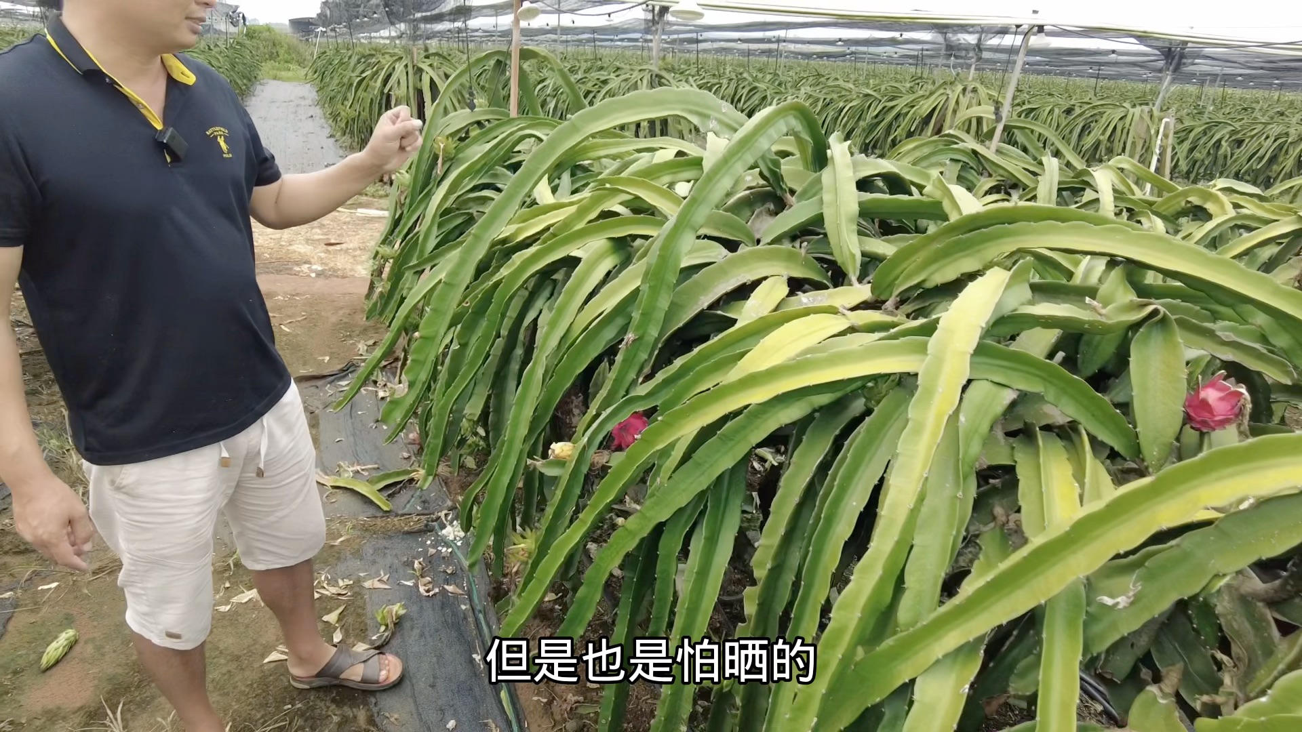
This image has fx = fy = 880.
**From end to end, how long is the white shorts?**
47 cm

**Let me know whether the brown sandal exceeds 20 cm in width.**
no

